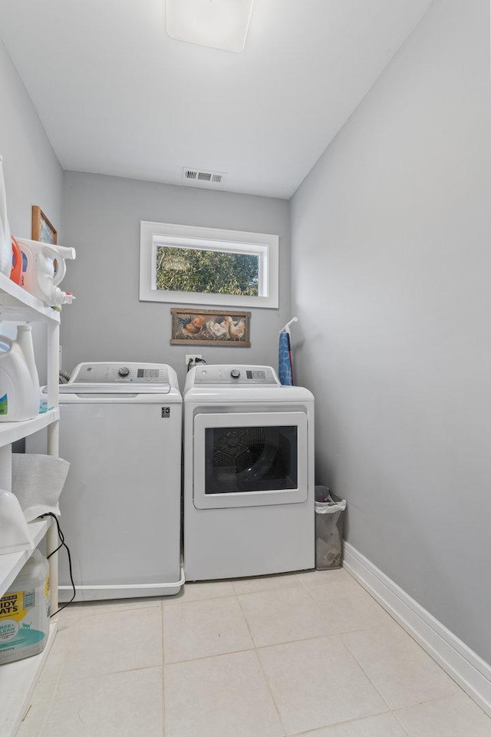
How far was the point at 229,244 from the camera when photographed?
2.78 metres

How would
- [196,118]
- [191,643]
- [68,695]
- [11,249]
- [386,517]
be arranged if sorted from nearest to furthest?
[11,249]
[68,695]
[191,643]
[386,517]
[196,118]

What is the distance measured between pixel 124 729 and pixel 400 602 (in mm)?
1110

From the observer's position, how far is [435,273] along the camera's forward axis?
136cm

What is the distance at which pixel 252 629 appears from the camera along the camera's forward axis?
1.46m

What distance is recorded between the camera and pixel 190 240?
271cm

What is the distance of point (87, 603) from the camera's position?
163cm

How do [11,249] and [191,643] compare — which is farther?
[191,643]

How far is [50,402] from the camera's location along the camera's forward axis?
1.43 m

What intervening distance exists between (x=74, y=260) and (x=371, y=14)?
2080mm

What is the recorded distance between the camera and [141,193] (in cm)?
259

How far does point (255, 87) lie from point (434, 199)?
1091 millimetres

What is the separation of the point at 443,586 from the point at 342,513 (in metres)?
0.69

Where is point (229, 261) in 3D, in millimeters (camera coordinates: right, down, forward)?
(-124, -847, 2830)

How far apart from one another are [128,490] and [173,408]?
0.43 metres

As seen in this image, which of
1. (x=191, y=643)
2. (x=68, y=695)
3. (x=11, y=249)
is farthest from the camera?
(x=191, y=643)

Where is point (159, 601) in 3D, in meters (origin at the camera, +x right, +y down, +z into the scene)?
(-0.40, 1.08, 1.65)

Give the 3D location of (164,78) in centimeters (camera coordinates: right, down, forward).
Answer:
(-39, -139, 172)

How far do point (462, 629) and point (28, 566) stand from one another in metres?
1.53

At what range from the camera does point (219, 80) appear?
1.73 meters

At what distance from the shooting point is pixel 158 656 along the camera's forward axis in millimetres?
1314

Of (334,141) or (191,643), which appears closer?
(191,643)
